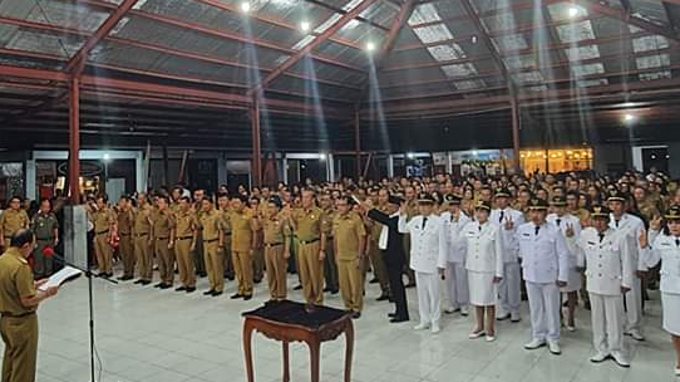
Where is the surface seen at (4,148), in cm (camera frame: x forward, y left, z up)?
(1786, 1098, 138)

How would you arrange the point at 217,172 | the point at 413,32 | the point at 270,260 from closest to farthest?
1. the point at 270,260
2. the point at 413,32
3. the point at 217,172

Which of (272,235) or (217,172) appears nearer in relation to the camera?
(272,235)

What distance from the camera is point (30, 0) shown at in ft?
32.4

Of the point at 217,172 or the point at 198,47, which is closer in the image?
the point at 198,47

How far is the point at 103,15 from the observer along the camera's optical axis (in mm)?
11061

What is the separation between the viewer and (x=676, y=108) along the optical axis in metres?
19.8

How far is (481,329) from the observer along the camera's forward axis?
686 centimetres

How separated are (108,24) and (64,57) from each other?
159cm

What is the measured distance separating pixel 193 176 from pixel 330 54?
873 cm

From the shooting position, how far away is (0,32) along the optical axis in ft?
33.7

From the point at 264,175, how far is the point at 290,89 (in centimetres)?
587

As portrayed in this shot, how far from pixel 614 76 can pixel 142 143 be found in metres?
16.0

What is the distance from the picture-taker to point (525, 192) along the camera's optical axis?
8826 millimetres

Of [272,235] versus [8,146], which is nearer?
[272,235]

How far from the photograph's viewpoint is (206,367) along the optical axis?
19.4 feet

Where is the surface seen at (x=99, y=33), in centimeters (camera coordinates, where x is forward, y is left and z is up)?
(1109, 493, 322)

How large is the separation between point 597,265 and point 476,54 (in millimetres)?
13558

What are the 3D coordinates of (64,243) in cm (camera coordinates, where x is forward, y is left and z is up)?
(1206, 593, -109)

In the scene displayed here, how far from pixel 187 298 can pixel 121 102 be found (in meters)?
8.24

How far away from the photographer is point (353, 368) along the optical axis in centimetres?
575

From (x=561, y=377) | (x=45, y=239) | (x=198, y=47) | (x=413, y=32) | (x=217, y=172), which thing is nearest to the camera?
(x=561, y=377)

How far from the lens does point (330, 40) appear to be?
54.5 ft
